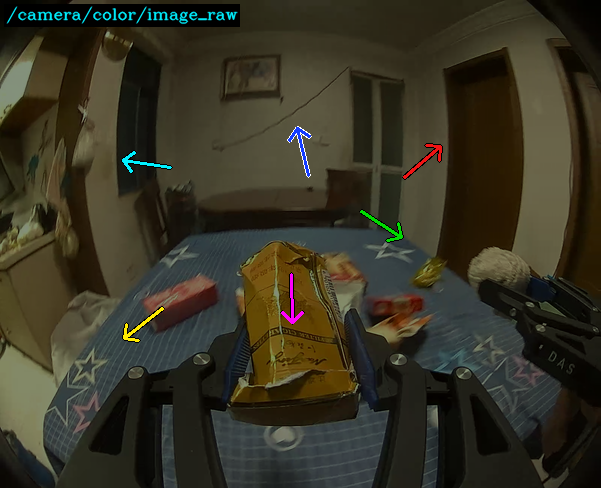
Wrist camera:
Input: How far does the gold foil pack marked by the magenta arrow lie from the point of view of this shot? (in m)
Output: 0.09 metres
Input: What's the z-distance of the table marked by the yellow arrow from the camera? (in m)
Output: 0.27 metres
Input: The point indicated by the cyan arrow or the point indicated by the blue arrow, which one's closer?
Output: The point indicated by the cyan arrow
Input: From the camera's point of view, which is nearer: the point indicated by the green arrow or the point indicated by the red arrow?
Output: The point indicated by the green arrow
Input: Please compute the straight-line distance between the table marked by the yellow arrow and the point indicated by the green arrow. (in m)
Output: 0.81 metres
